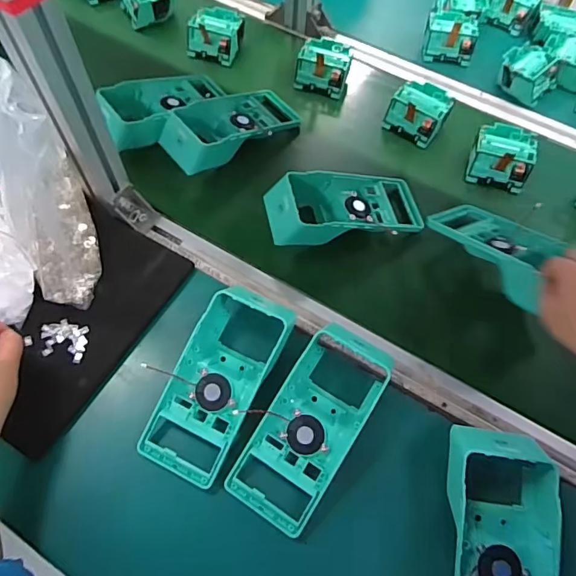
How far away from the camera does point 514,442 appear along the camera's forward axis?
401 mm

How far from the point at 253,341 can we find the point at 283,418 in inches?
3.74

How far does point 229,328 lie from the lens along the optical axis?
0.487 metres

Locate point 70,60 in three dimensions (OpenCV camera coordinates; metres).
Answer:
(-0.190, -0.199, 0.396)

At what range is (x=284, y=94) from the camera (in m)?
0.686

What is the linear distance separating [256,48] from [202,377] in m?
0.556

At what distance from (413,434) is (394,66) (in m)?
0.549

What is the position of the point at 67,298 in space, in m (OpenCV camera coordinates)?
(-0.234, 0.011, 0.483)

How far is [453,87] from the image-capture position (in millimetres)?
682

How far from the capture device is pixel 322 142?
66.1 cm

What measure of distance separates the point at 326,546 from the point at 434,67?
0.695 m

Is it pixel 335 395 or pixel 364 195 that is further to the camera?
pixel 364 195

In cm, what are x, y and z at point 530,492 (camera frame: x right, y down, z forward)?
(21.9, 18.5, 41.1)

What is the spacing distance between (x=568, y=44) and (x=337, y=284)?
0.539 m

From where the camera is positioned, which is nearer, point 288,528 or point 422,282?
point 288,528

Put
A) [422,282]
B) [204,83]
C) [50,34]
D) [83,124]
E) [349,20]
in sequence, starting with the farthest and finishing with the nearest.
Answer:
[349,20], [204,83], [422,282], [83,124], [50,34]

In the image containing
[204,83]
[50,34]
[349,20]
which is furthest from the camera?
[349,20]

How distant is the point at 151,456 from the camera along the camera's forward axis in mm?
425

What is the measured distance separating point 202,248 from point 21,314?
0.679 feet

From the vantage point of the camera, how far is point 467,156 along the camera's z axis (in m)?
0.628

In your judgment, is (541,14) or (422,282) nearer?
(422,282)

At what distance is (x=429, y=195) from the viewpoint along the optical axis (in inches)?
24.45

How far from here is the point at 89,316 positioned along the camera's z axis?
1.593 feet
